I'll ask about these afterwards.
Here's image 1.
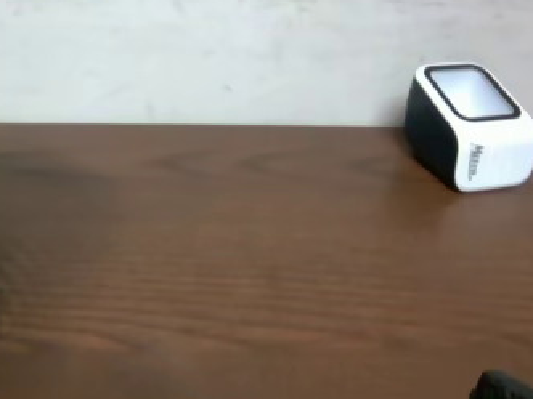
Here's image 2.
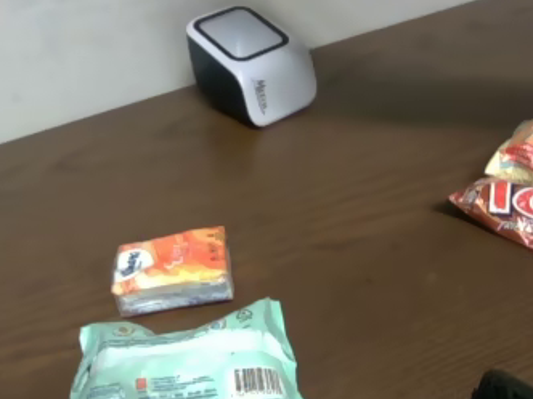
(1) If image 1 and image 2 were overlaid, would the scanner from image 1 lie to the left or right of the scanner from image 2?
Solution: Right.
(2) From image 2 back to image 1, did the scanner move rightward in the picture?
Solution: Yes.
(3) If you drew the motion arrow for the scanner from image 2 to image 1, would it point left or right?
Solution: Right.
